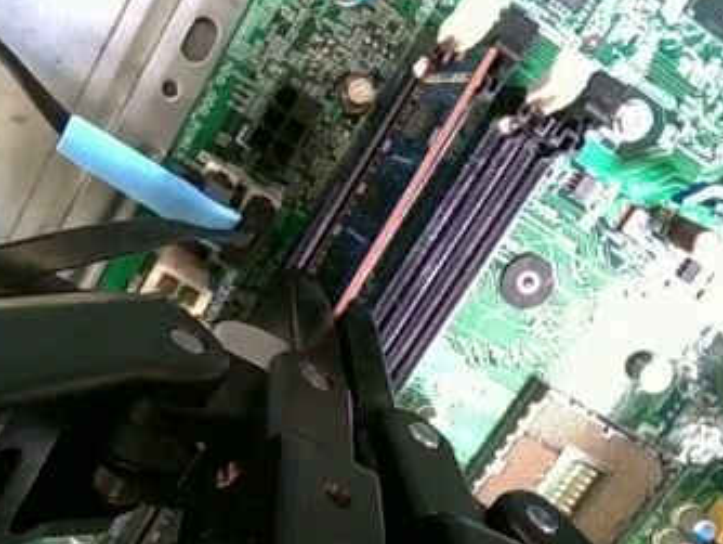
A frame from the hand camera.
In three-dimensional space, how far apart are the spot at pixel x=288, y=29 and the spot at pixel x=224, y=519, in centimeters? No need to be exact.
Roughly 10 centimeters in a straight line.

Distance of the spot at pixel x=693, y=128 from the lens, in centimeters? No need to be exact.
The camera is 19 centimeters from the spot at pixel x=693, y=128.

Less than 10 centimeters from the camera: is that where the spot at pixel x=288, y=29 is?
No

